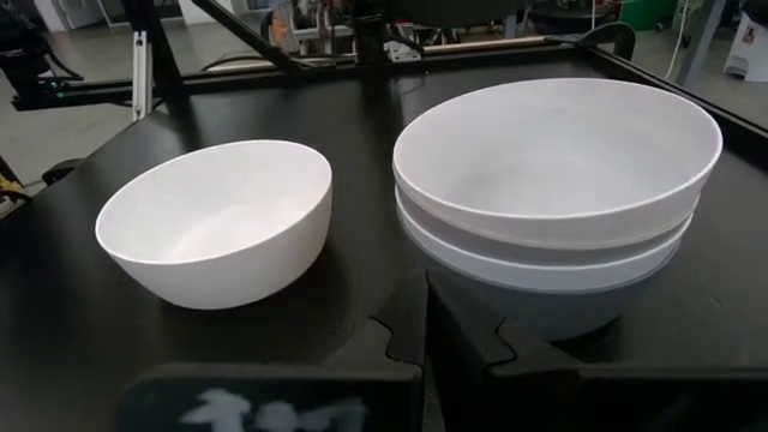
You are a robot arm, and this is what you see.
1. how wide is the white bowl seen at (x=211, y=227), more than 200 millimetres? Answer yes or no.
no
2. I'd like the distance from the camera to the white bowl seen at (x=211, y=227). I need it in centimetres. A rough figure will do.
about 33 centimetres
